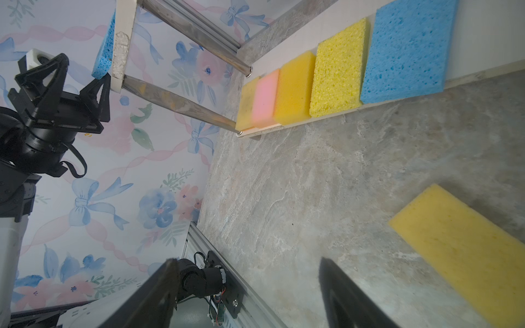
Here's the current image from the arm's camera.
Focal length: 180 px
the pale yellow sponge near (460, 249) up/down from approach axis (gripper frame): 3.1in down
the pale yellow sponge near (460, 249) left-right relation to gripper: Right
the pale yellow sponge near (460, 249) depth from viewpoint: 7.7in
